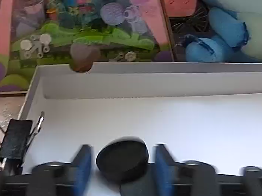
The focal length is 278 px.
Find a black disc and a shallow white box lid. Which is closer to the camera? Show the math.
Black disc: pixel (122, 161), depth ≈ 16.9 cm
Shallow white box lid: pixel (201, 81), depth ≈ 24.3 cm
Comparison: 16.9 < 24.3
Closer: black disc
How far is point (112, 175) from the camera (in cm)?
16.2
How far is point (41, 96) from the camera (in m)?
0.220
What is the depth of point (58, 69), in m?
0.227
